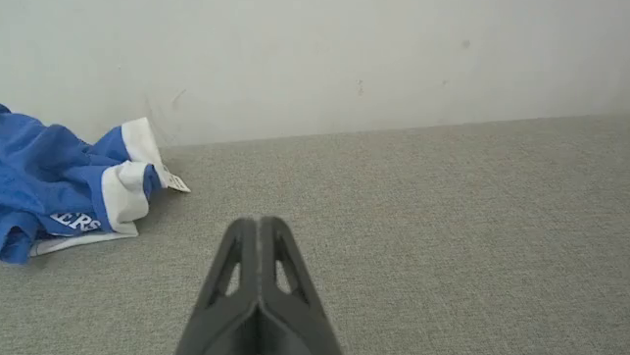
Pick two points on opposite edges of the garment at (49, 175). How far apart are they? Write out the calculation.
True size ~ 9.1 cm
Opposite edges: (42, 254), (55, 124)
Size in pixels = sqrt((55 - 42)**2 + (254 - 124)**2) = 131 px
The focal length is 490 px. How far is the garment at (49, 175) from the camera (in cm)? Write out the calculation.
Depth = focal length * true size / size in pixels = 490 * 9.1 / 131 = 34.0 cm
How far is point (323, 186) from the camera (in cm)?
38.3
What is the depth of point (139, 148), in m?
0.38
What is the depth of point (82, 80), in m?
0.58
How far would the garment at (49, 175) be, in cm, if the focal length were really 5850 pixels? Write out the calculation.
Depth = focal length * true size / size in pixels = 5850 * 9.1 / 131 = 406.4 cm
